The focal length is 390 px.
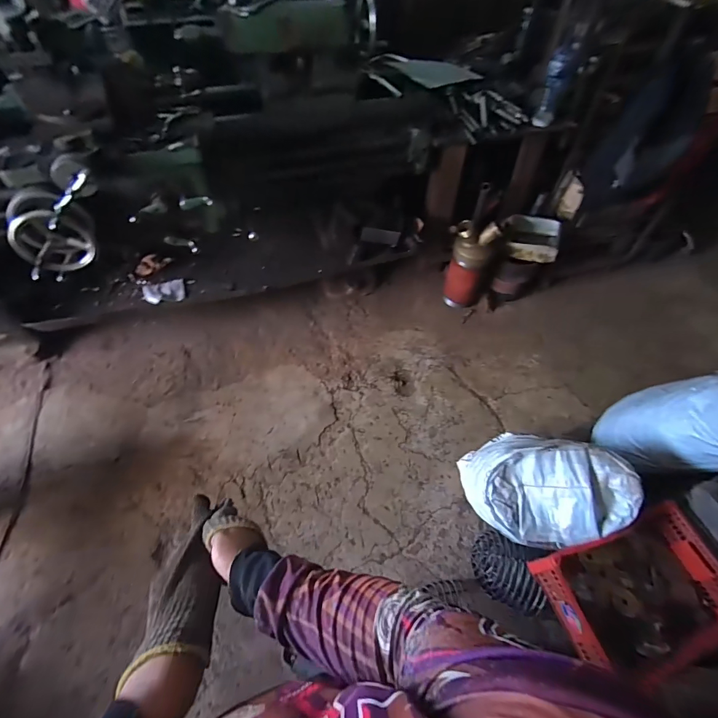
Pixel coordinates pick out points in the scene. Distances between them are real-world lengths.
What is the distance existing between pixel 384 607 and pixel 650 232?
223.1cm

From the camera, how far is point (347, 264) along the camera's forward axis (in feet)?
5.538

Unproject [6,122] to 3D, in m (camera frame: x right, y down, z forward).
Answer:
(-1.052, -0.705, 1.176)

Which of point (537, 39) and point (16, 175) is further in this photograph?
point (537, 39)

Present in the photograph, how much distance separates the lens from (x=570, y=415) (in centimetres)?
160.3

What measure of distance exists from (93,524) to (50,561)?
0.474 feet

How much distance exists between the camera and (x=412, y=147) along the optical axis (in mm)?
1474

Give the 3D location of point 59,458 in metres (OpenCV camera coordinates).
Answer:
(-1.095, 0.363, 1.443)

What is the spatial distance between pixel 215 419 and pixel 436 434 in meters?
0.879

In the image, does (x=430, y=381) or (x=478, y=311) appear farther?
(x=478, y=311)

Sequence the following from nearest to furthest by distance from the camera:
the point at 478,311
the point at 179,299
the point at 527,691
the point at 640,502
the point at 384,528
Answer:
the point at 527,691 → the point at 640,502 → the point at 384,528 → the point at 179,299 → the point at 478,311

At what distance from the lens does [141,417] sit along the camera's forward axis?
1.562 metres

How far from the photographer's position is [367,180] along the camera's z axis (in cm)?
152.7

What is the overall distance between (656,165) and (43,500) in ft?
7.673

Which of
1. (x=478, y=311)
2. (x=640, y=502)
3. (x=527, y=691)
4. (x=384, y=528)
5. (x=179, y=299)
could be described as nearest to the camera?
(x=527, y=691)

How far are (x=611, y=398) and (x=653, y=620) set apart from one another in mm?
776

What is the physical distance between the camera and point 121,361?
5.642 feet

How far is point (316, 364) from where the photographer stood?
1.722 metres

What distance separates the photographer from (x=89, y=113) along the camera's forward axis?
1105mm

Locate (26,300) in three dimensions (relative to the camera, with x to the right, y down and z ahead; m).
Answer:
(-1.291, -0.225, 1.529)

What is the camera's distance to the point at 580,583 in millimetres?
1105

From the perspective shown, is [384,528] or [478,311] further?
[478,311]

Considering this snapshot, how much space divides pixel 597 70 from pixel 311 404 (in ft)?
5.545
